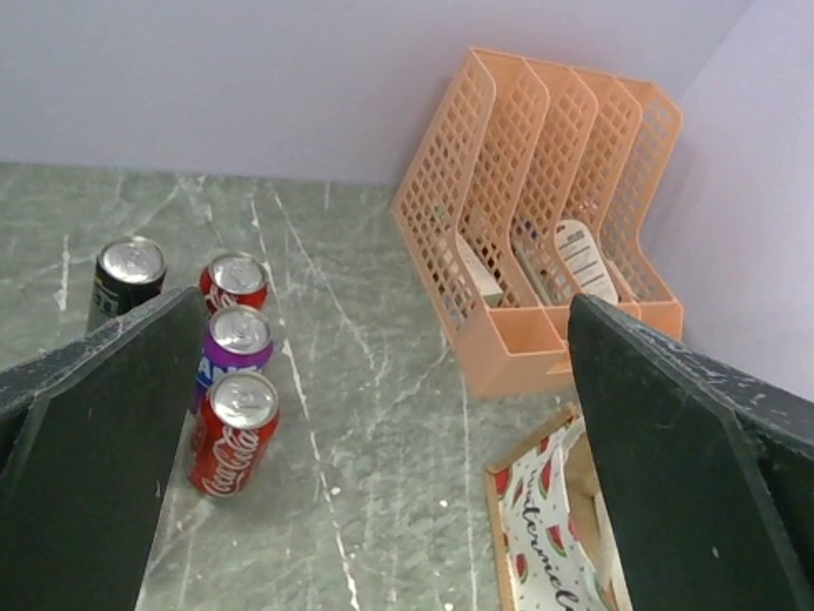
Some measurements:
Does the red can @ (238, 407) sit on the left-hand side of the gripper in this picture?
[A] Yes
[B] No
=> A
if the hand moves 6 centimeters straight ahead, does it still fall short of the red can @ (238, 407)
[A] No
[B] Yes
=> B
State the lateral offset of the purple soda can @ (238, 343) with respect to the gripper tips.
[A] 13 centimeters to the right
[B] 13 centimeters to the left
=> B
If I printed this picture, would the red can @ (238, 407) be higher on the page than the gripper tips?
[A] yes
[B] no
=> B
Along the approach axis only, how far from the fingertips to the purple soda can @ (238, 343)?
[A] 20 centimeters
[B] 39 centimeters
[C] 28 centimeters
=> A
